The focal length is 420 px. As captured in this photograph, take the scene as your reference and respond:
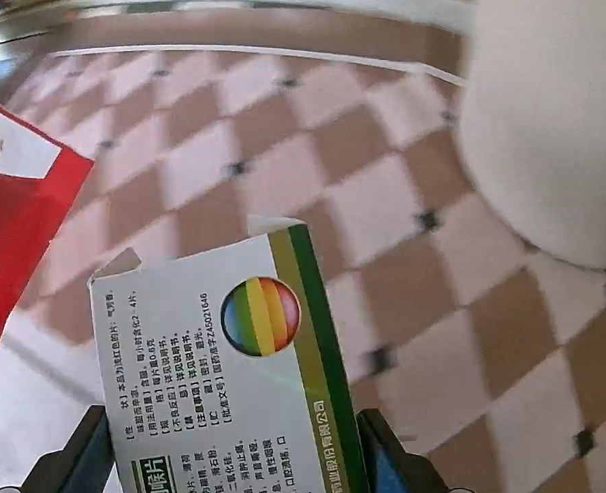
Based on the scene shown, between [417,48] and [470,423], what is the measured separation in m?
0.238

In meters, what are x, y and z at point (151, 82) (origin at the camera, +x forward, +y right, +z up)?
(0.308, -0.117, 0.138)

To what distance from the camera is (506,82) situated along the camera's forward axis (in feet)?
0.547

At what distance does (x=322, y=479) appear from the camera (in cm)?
9.0

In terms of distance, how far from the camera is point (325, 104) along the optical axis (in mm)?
267

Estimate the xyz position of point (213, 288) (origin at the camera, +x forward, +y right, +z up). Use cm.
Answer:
(10.7, -2.3, -1.1)

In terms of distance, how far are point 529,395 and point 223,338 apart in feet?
0.516

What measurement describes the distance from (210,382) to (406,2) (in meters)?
0.297

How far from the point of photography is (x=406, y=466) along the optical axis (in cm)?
8.2

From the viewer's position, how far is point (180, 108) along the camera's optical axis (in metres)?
0.285

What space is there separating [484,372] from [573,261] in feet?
0.278

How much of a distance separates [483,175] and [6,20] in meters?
0.642

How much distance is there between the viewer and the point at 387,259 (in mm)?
214

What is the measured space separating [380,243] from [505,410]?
10.6 centimetres

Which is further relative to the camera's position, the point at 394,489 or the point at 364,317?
the point at 364,317

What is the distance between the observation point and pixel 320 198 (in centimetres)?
23.5

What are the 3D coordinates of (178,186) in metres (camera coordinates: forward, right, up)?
(0.251, -0.076, 0.038)

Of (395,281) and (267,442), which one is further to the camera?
(395,281)

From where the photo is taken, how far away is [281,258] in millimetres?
110

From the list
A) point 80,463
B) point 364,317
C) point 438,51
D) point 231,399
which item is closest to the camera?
point 80,463

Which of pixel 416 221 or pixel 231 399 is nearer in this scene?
pixel 231 399

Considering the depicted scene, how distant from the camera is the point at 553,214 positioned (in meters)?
0.185

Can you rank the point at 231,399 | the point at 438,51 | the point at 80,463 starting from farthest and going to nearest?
the point at 438,51 > the point at 231,399 > the point at 80,463
